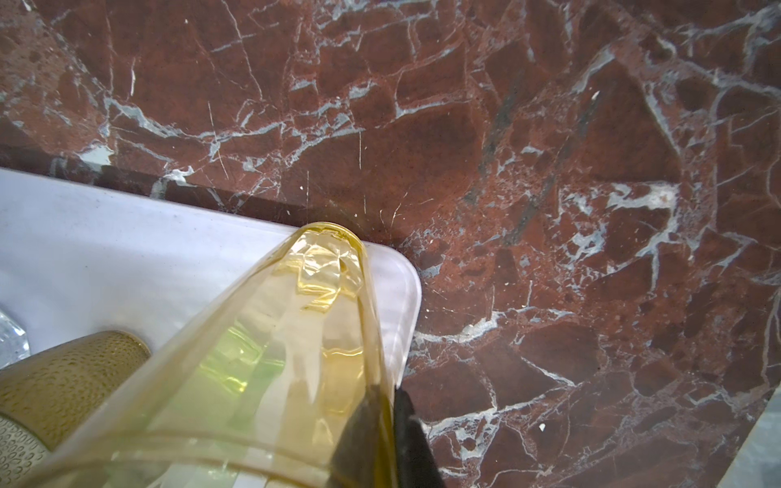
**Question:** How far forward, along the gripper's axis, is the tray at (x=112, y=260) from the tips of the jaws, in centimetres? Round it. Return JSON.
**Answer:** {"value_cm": 10}

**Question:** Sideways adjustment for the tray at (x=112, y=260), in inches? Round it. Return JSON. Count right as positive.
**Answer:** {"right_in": -7}

